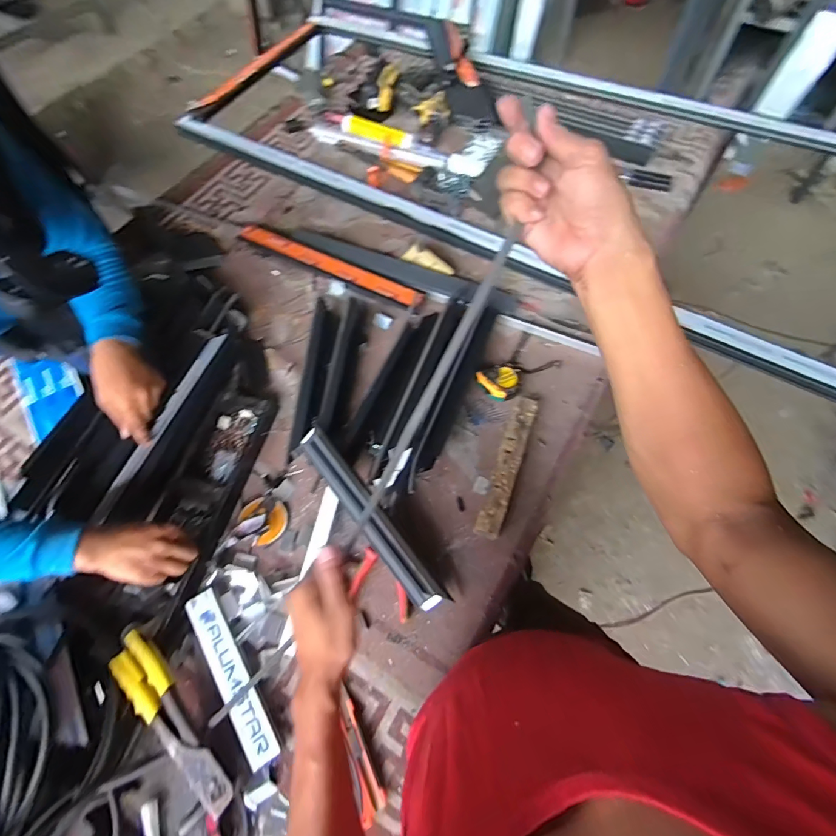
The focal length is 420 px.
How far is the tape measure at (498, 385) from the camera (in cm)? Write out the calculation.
Edge pixels: (475, 380), (520, 380)
Physical size parallel to the image plane ≈ 8.7 cm
Apparent size = 520 - 475 = 45 px
Distance = focal length * physical size / apparent size = 420 * 8.7 / 45 = 81.2 cm
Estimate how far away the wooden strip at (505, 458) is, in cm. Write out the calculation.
Edge pixels: (529, 397), (484, 537)
Physical size parallel to the image plane ≈ 25.9 cm
Apparent size = sqrt((529 - 484)^2 + (537 - 397)^2) = 147 px
Distance = focal length * physical size / apparent size = 420 * 25.9 / 147 = 74.0 cm
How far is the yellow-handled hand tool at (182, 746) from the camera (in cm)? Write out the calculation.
Edge pixels: (123, 640), (226, 808)
Physical size parallel to the image plane ≈ 26.3 cm
Apparent size = sqrt((226 - 123)^2 + (808 - 640)^2) = 197 px
Distance = focal length * physical size / apparent size = 420 * 26.3 / 197 = 56.1 cm
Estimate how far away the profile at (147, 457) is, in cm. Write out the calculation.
Edge pixels: (228, 335), (104, 522)
Physical size parallel to the image plane ≈ 39.9 cm
Apparent size = sqrt((228 - 104)^2 + (522 - 335)^2) = 224 px
Distance = focal length * physical size / apparent size = 420 * 39.9 / 224 = 74.8 cm
